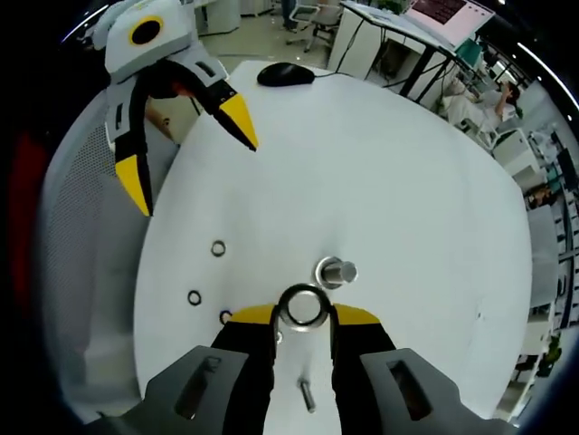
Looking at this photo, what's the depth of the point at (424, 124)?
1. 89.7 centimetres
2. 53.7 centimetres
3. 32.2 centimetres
3. 32.2 centimetres
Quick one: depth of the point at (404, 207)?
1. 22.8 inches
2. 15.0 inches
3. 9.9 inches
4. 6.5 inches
3. 9.9 inches
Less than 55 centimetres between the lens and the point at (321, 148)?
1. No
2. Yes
2. Yes
